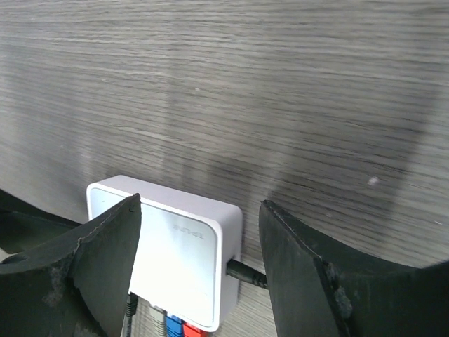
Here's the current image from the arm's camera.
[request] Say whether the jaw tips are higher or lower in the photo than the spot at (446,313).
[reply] higher
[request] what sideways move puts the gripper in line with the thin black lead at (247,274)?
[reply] right: 26 millimeters
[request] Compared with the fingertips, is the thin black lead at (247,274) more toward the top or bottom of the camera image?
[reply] bottom
